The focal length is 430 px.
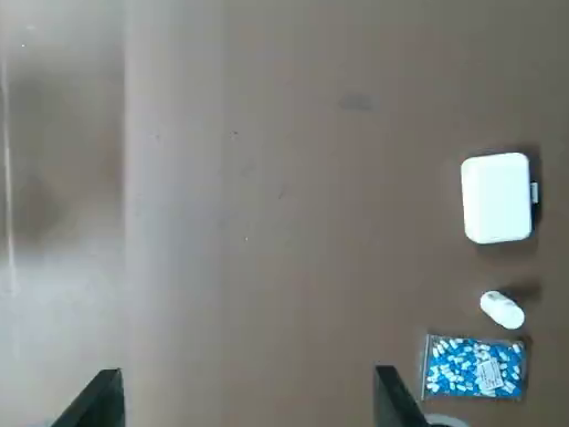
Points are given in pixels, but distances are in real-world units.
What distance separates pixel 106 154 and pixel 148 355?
28.6 centimetres

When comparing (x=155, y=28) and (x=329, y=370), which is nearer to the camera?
(x=155, y=28)

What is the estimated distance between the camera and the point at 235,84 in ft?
1.80

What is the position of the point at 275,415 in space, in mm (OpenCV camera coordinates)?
(-13, 289, 604)

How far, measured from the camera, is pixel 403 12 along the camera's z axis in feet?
1.74

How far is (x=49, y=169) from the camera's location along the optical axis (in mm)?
569

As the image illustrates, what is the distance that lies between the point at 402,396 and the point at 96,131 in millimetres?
549

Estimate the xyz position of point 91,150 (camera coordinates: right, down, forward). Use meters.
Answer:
(-0.258, -0.083, 0.564)

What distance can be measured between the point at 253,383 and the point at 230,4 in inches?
19.90

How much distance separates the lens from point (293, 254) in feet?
1.89

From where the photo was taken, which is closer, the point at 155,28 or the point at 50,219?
the point at 155,28

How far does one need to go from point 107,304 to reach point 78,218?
4.98 inches

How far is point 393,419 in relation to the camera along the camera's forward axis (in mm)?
112

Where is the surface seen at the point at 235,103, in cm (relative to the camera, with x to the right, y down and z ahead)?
(-6.3, -14.1, 55.1)

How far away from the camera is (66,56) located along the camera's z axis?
54.9 centimetres

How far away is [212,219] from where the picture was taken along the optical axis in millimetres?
571

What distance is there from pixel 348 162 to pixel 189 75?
0.763 ft

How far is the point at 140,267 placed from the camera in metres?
0.58

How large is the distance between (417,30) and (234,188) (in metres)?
0.30

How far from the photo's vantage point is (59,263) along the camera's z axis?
58.6cm
